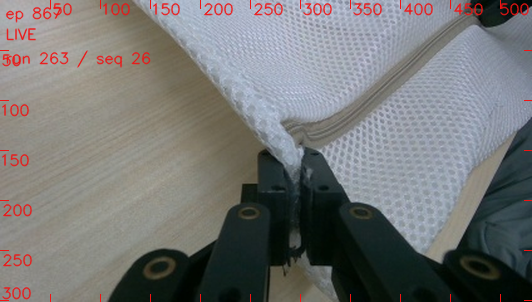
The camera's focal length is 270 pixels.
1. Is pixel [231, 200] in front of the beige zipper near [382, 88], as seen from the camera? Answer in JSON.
{"result": true}
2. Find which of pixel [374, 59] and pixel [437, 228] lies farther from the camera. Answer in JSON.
{"result": "pixel [374, 59]"}
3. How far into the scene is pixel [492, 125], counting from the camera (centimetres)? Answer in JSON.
{"result_cm": 18.9}
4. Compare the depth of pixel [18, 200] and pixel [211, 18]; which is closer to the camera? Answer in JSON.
{"result": "pixel [18, 200]"}
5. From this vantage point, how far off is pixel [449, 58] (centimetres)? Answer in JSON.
{"result_cm": 20.2}
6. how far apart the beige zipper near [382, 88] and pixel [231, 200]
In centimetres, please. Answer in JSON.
{"result_cm": 12.3}
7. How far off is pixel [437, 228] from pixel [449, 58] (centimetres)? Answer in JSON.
{"result_cm": 15.0}
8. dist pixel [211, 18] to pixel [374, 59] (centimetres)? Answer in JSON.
{"result_cm": 10.9}
